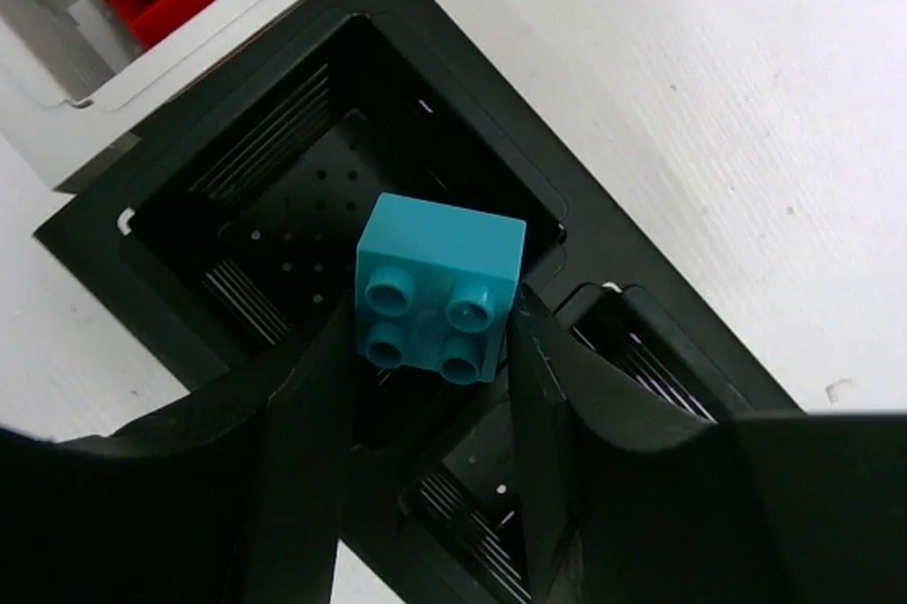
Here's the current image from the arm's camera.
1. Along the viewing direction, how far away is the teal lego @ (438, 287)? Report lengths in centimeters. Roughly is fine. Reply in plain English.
The teal lego @ (438, 287) sits 12 centimeters from the camera.
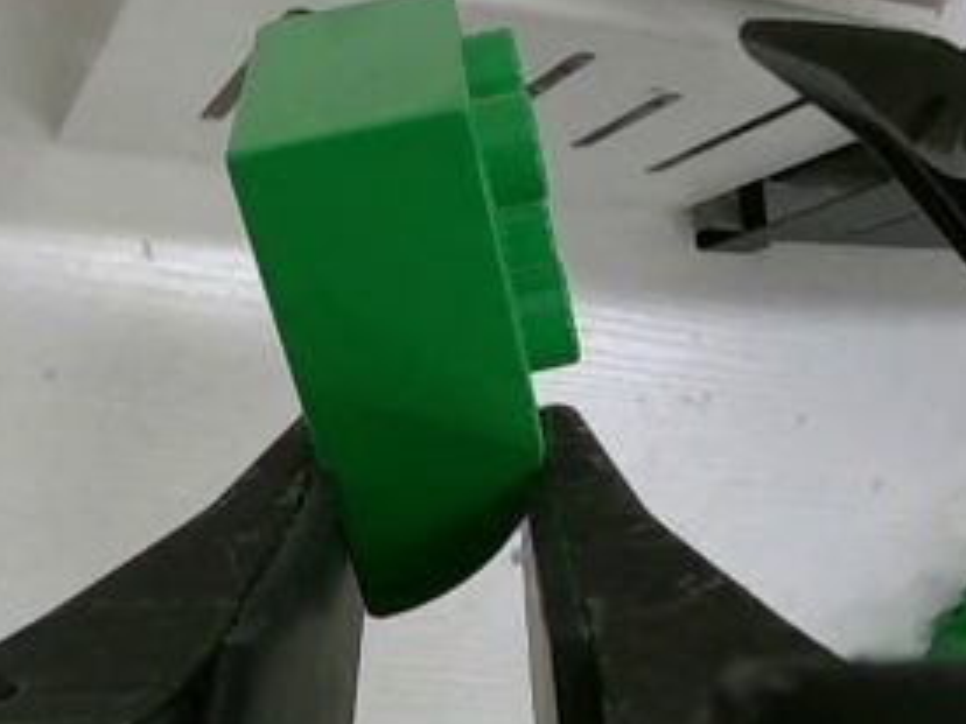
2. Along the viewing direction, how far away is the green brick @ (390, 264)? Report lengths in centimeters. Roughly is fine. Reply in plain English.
The green brick @ (390, 264) sits 11 centimeters from the camera.
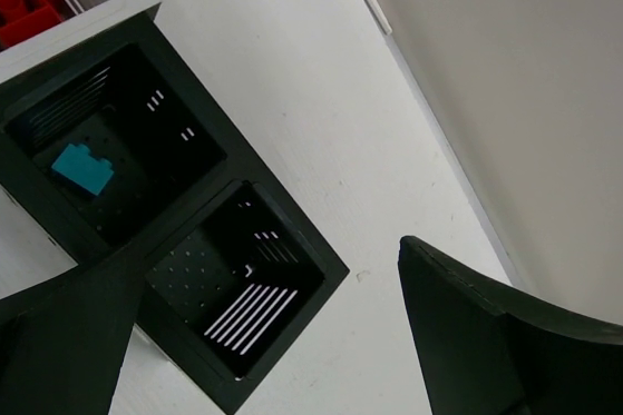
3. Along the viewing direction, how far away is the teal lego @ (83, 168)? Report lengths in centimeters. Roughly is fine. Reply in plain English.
The teal lego @ (83, 168) sits 27 centimeters from the camera.
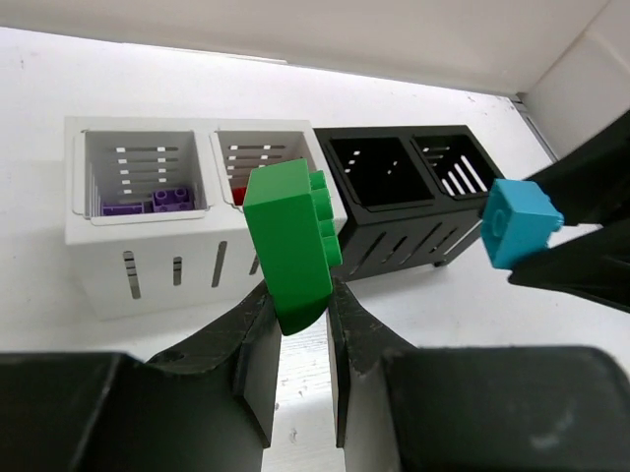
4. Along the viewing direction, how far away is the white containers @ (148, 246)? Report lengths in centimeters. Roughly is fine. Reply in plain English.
The white containers @ (148, 246) sits 25 centimeters from the camera.
